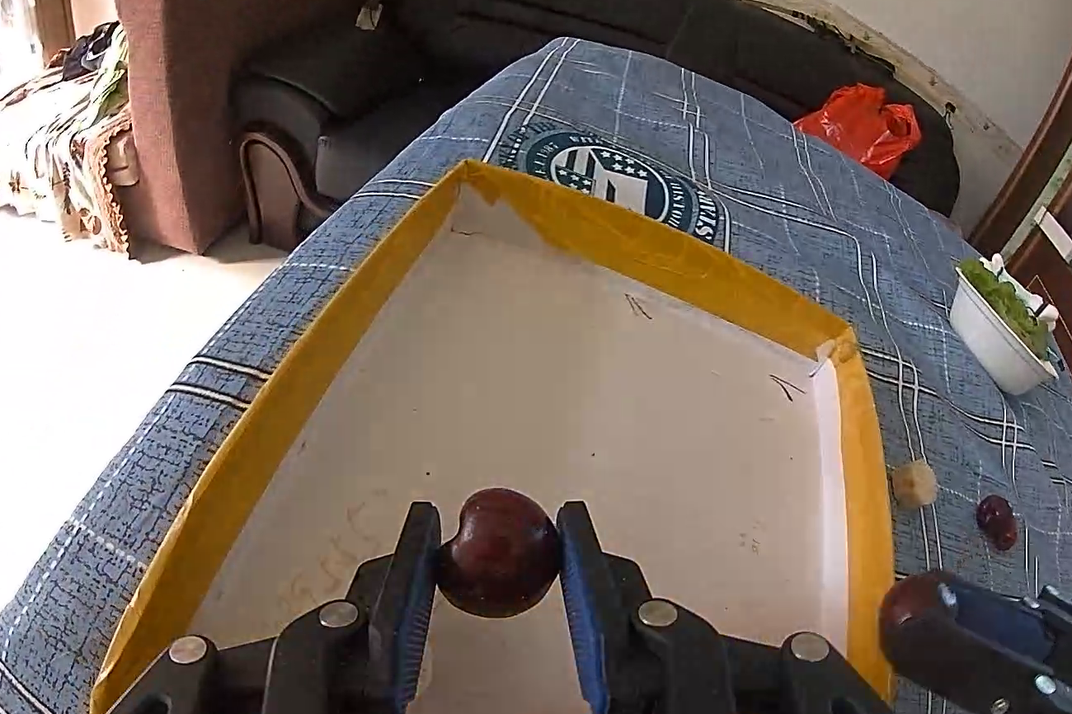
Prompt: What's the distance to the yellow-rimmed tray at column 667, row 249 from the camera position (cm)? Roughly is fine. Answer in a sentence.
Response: The yellow-rimmed tray at column 667, row 249 sits 24 centimeters from the camera.

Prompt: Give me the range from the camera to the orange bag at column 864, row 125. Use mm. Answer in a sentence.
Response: Measured from the camera, the orange bag at column 864, row 125 is 790 millimeters away.

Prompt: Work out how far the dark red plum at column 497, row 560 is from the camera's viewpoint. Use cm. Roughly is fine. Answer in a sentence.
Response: The dark red plum at column 497, row 560 lies at roughly 10 centimeters from the camera.

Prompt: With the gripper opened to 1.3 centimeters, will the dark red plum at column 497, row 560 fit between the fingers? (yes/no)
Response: no

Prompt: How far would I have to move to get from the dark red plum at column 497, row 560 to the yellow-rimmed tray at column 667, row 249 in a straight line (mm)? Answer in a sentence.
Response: The estimated distance from the yellow-rimmed tray at column 667, row 249 to the dark red plum at column 497, row 560 is 195 millimeters.

